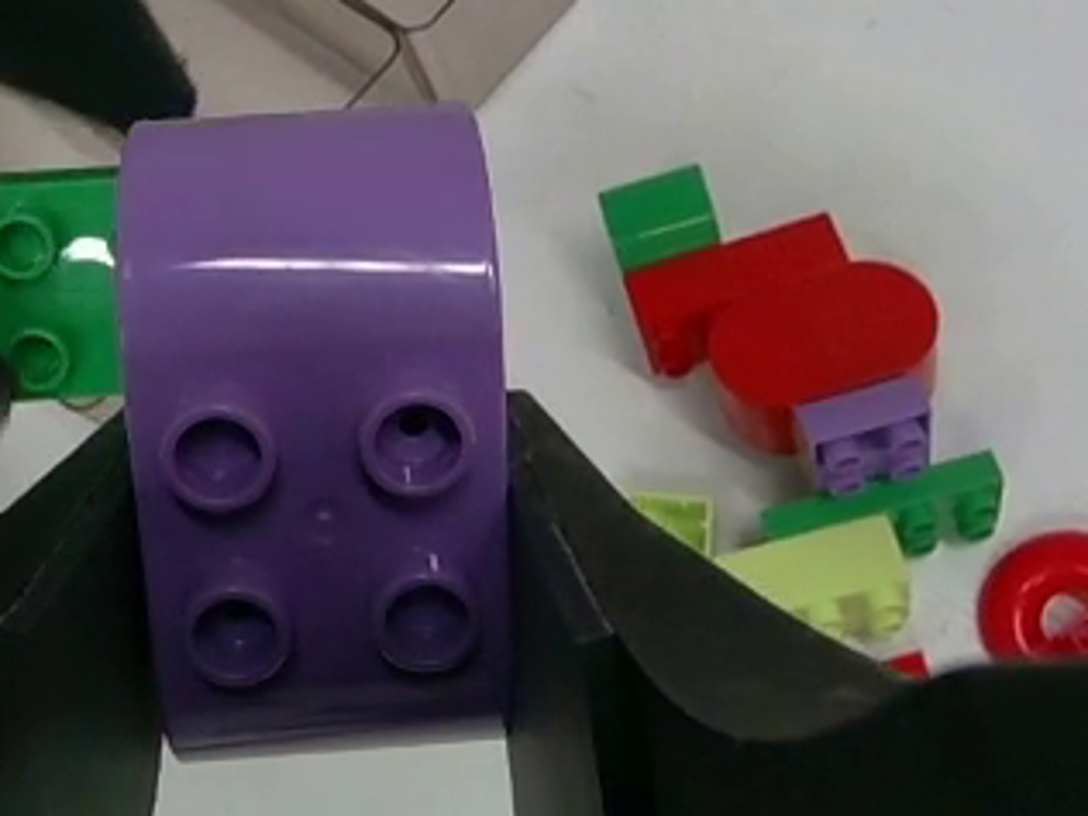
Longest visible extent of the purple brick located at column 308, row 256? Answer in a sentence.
The longest side of the purple brick located at column 308, row 256 is approximately 5.5 cm.

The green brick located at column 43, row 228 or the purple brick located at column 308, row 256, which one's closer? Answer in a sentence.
Looking at the purple brick located at column 308, row 256 and the green brick located at column 43, row 228, the camera sits closer to the purple brick.

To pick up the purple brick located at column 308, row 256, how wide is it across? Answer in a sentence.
The span of the purple brick located at column 308, row 256 from edge to edge is 3.2 cm.

